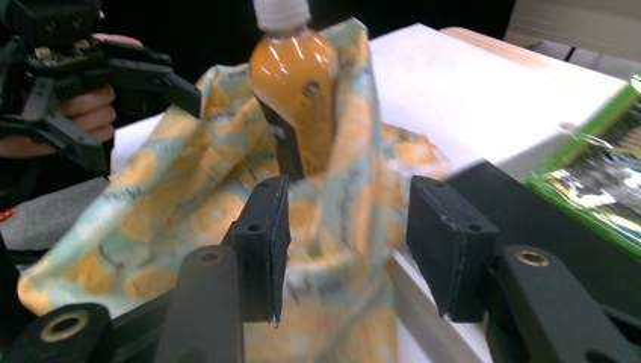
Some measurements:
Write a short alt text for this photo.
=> A bottle of orange liquid stands against a patterned cloth, with black gripper jaws in the foreground.
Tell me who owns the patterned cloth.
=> Can't tell from the photo.
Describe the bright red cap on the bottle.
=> The cap on the bottle is white, not red.
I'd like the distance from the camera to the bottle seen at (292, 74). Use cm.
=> 20.0cm
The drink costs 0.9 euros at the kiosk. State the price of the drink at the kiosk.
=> The drink costs 0.9 euros.
